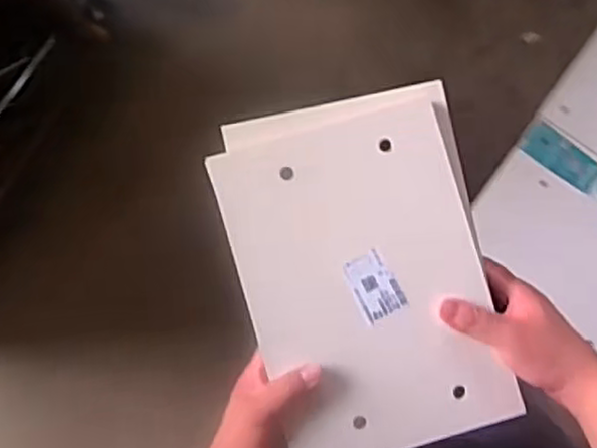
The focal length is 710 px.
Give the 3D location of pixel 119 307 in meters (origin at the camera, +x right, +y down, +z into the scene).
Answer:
(-0.466, 0.218, 1.867)

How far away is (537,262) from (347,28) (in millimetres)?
844

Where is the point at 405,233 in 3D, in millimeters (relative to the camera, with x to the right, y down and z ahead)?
(93, 8, 620)

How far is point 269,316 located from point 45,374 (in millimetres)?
1348

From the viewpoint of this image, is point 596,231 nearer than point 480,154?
Yes

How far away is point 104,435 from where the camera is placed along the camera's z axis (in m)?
1.847

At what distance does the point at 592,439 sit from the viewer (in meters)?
0.563

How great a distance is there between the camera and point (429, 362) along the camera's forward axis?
60.9cm

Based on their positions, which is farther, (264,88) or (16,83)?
(264,88)

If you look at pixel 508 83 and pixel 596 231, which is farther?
pixel 508 83

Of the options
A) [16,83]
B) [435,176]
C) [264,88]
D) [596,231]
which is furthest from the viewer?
[264,88]

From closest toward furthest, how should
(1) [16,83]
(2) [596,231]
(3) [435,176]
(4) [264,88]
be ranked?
(3) [435,176] → (2) [596,231] → (1) [16,83] → (4) [264,88]

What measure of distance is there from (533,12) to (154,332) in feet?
4.064

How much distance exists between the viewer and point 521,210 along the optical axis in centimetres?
116.8

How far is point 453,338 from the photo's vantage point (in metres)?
0.611

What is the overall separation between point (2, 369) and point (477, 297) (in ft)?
4.719

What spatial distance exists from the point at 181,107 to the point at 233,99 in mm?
135

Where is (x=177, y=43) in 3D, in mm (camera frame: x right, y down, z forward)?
(-296, -441, 1761)

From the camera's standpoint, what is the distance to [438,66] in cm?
175.1

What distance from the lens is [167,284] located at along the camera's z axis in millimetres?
1903

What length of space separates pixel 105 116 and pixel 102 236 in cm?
30.7

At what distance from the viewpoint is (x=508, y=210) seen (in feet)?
3.858

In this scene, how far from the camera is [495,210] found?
1.183 meters
